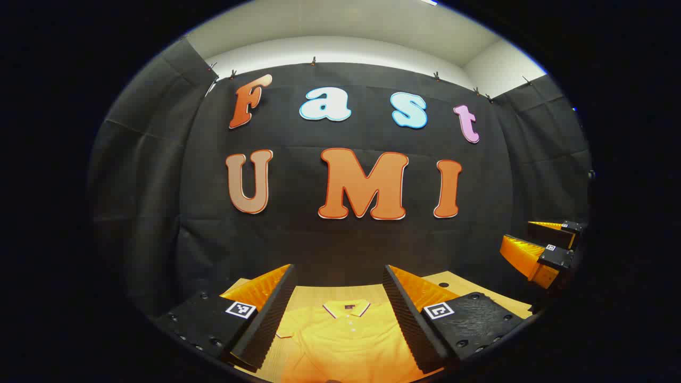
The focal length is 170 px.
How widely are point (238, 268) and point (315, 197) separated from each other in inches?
22.05

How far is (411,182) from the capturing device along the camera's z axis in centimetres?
65.9

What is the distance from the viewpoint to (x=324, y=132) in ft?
2.20

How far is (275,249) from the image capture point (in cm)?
67.4

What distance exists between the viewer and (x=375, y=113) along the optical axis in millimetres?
680

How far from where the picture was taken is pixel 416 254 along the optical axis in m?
0.66

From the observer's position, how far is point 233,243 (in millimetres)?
657

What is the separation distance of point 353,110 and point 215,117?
729 millimetres

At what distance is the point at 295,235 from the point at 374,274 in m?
0.41

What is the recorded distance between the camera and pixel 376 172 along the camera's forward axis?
2.218 feet

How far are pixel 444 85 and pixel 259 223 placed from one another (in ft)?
4.24

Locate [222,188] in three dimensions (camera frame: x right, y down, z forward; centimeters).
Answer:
(-53.7, -4.2, 64.9)

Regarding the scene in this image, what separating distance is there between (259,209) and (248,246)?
212 mm

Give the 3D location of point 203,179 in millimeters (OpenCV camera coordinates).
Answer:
(-661, -94, 634)

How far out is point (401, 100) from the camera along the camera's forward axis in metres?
0.66

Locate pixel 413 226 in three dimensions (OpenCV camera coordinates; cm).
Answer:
(30.9, 14.2, 66.0)

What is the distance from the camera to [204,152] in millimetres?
634

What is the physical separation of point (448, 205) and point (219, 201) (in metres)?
1.04
